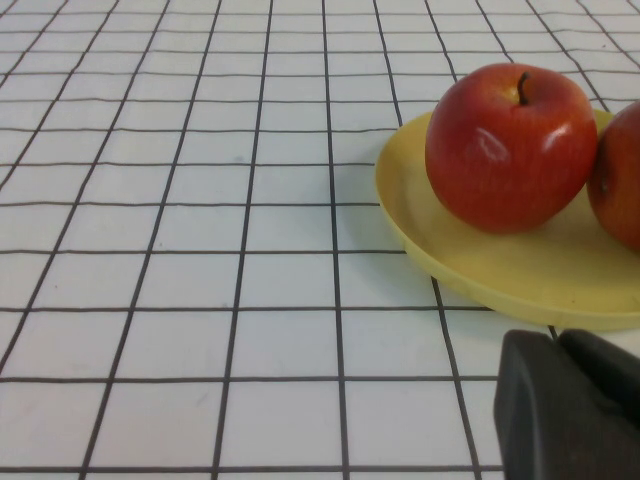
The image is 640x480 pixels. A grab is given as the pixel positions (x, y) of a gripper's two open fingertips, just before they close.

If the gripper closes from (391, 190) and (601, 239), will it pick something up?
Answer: No

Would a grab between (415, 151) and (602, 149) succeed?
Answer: Yes

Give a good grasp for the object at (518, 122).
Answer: [[414, 133], [606, 166]]

